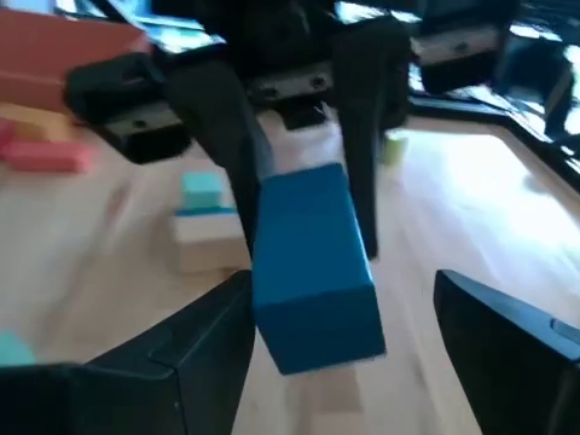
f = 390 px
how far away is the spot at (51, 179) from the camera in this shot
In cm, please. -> 35.8 cm
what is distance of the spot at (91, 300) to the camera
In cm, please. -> 25.9 cm
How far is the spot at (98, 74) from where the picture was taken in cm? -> 15.8 cm
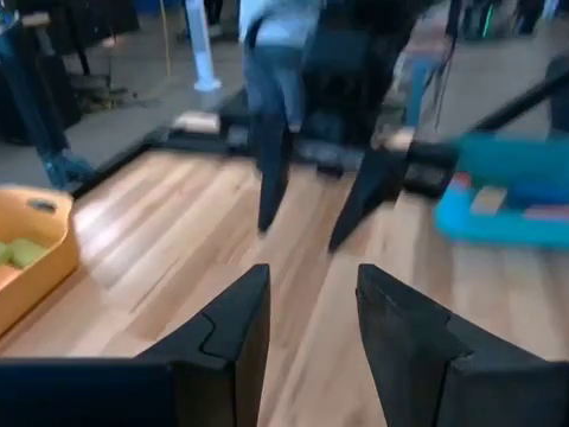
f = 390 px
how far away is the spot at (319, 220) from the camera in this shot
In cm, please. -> 51.2 cm
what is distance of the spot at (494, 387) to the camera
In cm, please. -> 4.9 cm
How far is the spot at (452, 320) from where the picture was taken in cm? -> 7.2 cm
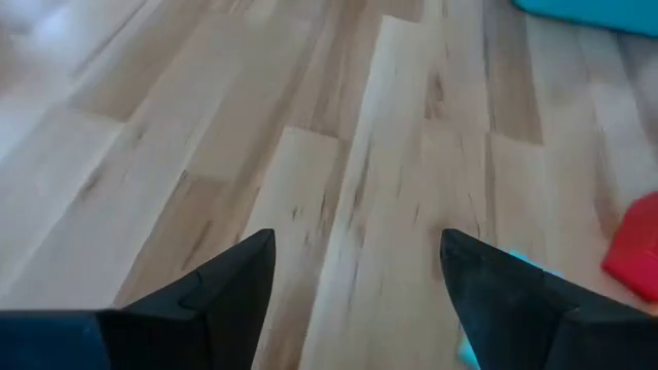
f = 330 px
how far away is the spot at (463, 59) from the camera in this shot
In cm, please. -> 26.8 cm
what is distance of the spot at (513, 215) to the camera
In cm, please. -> 20.1 cm
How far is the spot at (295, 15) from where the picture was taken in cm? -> 26.5 cm
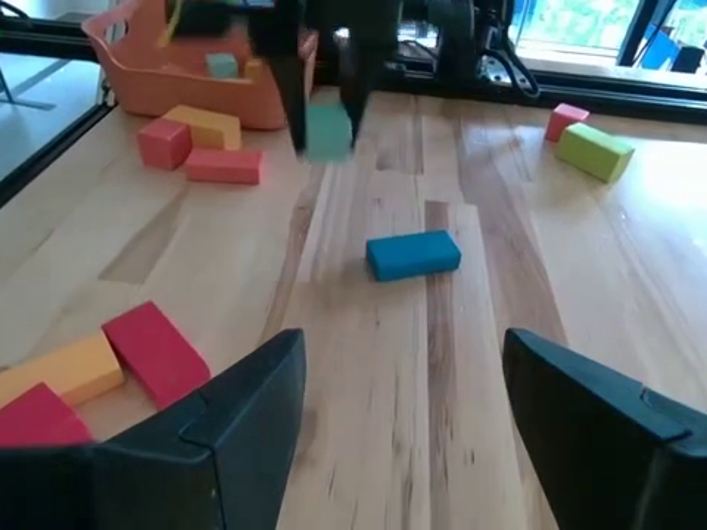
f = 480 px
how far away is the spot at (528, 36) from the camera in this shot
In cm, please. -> 311.4 cm
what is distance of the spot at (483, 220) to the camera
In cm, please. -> 38.5 cm
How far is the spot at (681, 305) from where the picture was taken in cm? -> 32.5 cm
